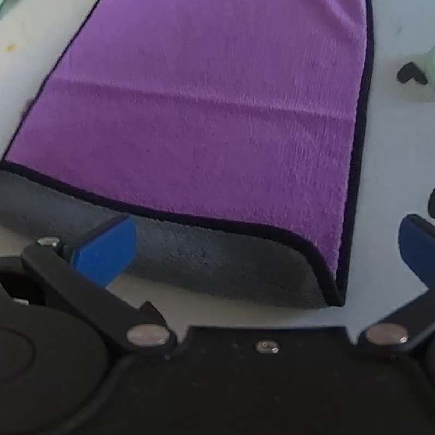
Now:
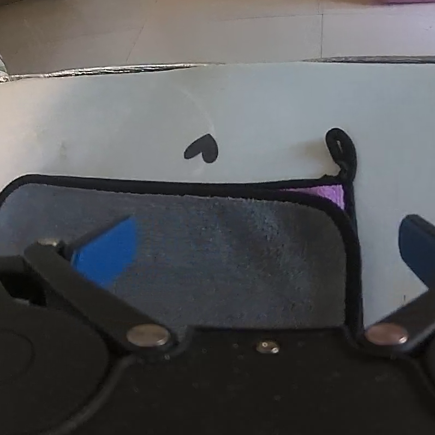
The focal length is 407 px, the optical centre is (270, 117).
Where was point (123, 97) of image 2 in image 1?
out of view
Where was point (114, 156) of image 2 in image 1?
out of view
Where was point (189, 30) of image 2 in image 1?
out of view
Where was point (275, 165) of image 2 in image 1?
out of view
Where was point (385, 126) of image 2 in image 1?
out of view
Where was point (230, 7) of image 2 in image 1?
out of view
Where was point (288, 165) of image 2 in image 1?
out of view
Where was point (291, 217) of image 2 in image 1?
out of view
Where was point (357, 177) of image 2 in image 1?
out of view
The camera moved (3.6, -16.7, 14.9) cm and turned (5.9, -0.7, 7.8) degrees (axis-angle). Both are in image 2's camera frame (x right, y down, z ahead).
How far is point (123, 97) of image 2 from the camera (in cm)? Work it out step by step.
Same point in image 1: out of view, so can't triangulate
Depth by eye ≈ 36.0 cm
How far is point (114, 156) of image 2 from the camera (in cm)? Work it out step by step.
Same point in image 1: out of view, so can't triangulate
Depth by eye ≈ 31.8 cm
